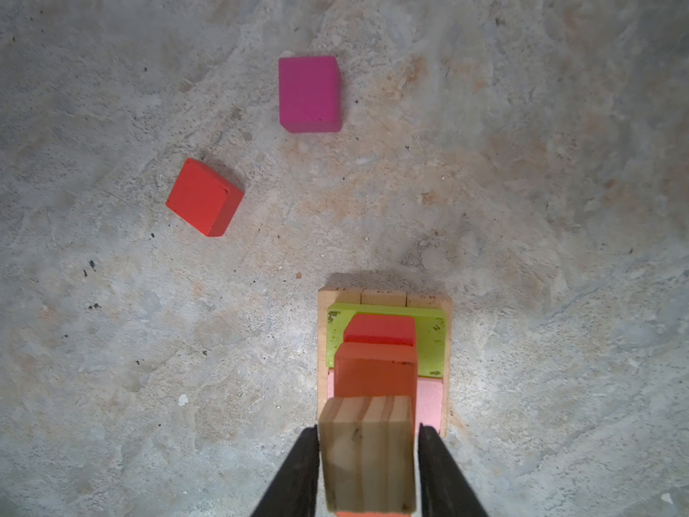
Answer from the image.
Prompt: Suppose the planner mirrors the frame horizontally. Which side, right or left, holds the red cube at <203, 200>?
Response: right

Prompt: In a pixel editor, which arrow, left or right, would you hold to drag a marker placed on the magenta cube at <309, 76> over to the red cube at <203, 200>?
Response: left

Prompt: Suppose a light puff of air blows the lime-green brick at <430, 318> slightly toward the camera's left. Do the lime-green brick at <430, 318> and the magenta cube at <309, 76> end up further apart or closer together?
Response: closer together

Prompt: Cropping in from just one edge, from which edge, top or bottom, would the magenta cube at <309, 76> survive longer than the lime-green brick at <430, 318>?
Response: bottom

